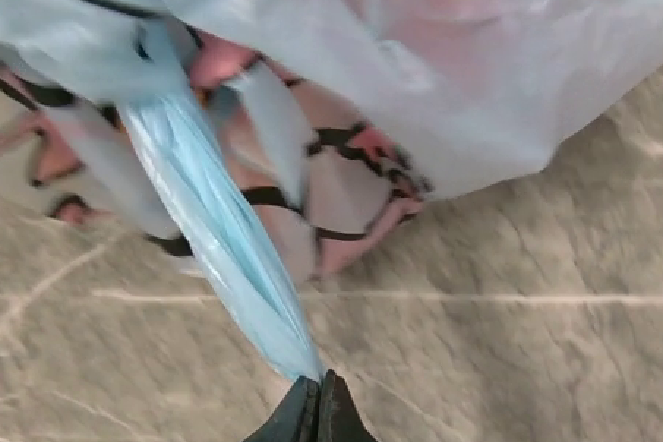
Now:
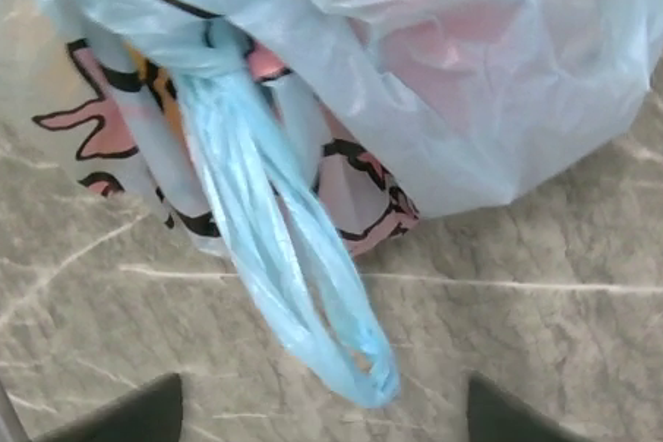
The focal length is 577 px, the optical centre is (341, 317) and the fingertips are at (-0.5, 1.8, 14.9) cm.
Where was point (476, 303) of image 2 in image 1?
[477, 320]
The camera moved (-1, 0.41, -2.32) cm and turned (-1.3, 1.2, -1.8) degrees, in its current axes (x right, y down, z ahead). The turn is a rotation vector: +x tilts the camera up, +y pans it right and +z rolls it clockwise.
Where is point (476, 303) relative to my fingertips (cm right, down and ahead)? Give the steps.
Same point in image 1: (477, 320)
Lens distortion: small, but the parallax is too slight for a reliable depth
Depth by eye ~ 27.1 cm
Right of the camera = (x - centre x) * depth / focal length = (476 - 341) * 27.1 / 577 = 6.3 cm
Down from the camera = (y - centre y) * depth / focal length = (303 - 317) * 27.1 / 577 = -0.7 cm
Offset = (right, down, depth) - fingertips = (6.3, -0.7, 27.1) - (-0.5, 1.8, 14.9) = (6.8, -2.5, 12.2) cm
Would closing now pinch that exact spot? no
